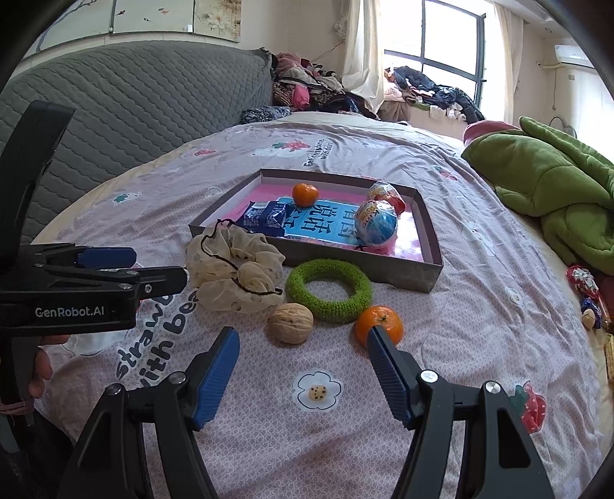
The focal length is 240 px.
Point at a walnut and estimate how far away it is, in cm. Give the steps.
Location: (290, 323)
Edges: (267, 322), (314, 324)
Apparent size = √((314 − 267)² + (324 − 322)²) = 47 px
Physical size ≈ 3.6 cm
Distance from the camera = focal length × physical size ÷ apparent size = 240 × 3.6 ÷ 47 = 18.4 cm
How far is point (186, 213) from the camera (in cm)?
34.5
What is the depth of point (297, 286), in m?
0.205
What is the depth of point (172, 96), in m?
0.678
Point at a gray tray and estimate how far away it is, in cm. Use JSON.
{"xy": [430, 276], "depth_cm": 22.1}
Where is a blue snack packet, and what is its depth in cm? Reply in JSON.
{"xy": [265, 219], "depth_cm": 28.5}
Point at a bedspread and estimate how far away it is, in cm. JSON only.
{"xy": [479, 315], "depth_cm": 20.1}
